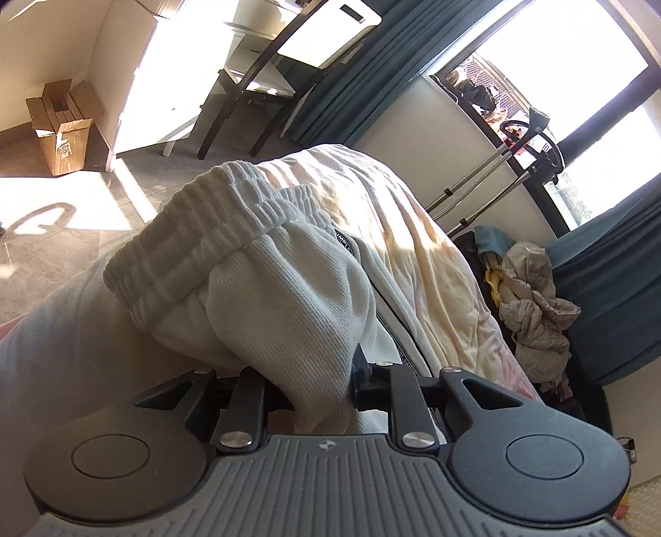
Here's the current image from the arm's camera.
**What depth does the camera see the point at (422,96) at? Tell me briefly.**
I'd estimate 1.40 meters.

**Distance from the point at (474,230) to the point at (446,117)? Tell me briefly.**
My estimate is 0.63 meters.

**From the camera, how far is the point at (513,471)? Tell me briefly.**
0.04 meters, roughly.

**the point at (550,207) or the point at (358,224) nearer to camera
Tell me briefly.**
That would be the point at (358,224).

